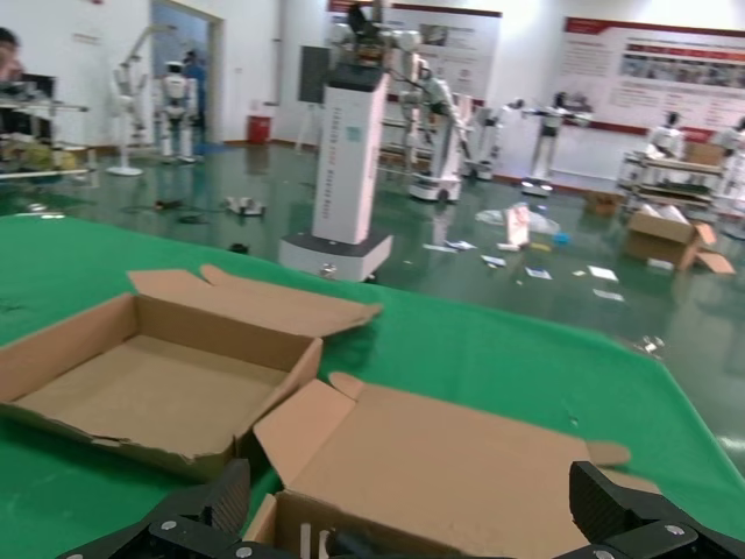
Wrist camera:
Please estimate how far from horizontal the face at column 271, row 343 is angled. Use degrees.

84

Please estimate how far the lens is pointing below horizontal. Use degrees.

21

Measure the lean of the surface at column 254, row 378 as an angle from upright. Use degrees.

89

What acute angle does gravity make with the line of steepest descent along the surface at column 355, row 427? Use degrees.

76

